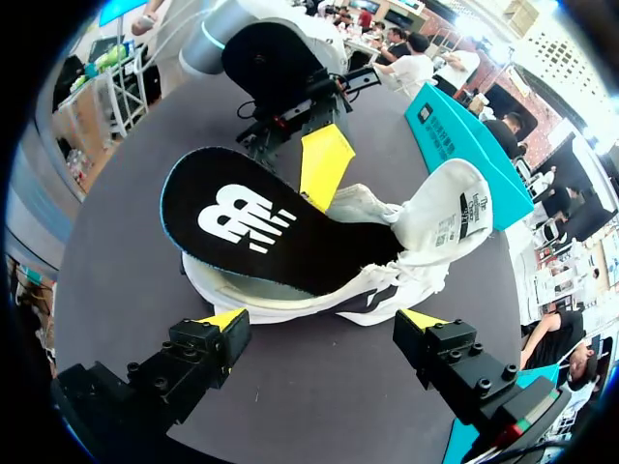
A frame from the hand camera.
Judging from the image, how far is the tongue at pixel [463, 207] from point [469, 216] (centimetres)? 0.9
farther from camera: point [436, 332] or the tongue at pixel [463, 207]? tongue at pixel [463, 207]
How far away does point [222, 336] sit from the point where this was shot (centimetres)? 7.2
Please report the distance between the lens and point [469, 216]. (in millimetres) 103
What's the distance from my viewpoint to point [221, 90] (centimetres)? 33.1
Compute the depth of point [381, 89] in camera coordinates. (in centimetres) 58.5
